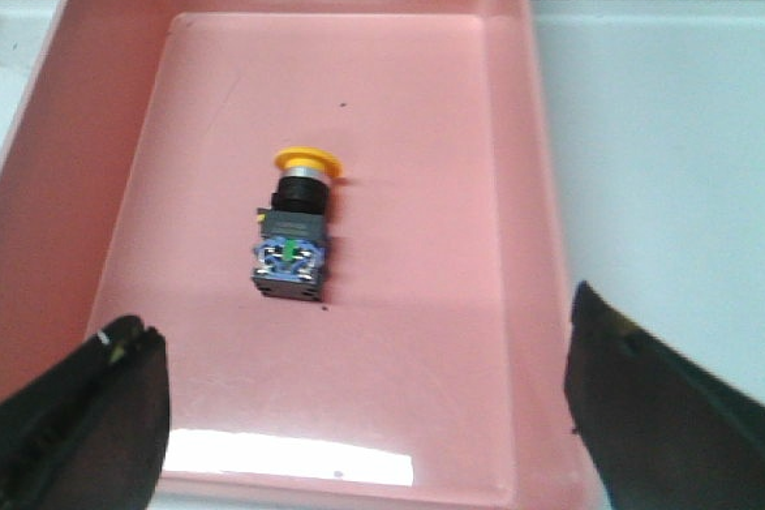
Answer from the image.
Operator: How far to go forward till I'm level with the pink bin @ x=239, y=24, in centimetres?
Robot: 35.7 cm.
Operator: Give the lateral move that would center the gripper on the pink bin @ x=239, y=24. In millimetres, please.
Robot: Left: 82 mm.
